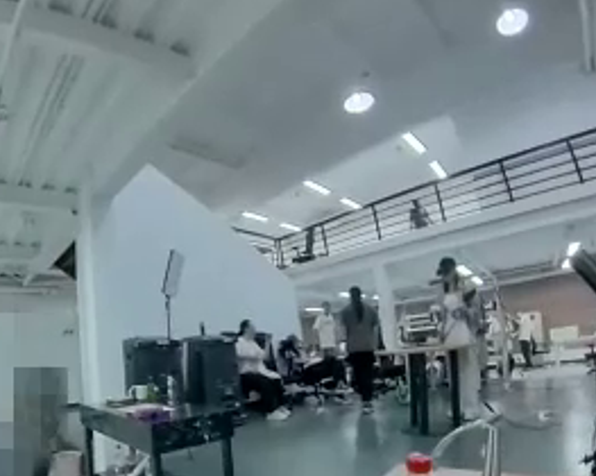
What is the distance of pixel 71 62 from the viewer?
1741mm

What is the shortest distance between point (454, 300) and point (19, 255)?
507.6 cm

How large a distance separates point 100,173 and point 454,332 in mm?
3391

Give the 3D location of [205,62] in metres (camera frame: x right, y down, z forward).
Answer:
(-0.457, -1.034, 1.967)

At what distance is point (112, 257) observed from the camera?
2913 mm

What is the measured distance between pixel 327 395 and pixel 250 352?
1356 millimetres

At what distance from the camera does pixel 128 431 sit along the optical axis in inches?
53.51

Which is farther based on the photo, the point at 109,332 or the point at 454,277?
the point at 454,277

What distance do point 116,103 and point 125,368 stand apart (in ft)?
7.362

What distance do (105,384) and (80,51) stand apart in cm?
256.9

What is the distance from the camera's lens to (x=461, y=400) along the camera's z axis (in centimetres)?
300.6

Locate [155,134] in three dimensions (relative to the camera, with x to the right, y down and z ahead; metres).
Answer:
(-0.927, -0.761, 2.309)

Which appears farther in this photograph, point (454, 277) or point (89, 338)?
point (454, 277)

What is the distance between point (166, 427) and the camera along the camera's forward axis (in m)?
1.296

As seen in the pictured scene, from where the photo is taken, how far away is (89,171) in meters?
2.764

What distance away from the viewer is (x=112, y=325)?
8.907ft

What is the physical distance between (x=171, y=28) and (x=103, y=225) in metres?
1.894

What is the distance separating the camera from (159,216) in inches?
140.19

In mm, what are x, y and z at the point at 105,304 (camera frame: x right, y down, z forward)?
(-1697, 546, 2718)

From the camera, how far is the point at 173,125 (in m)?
2.296
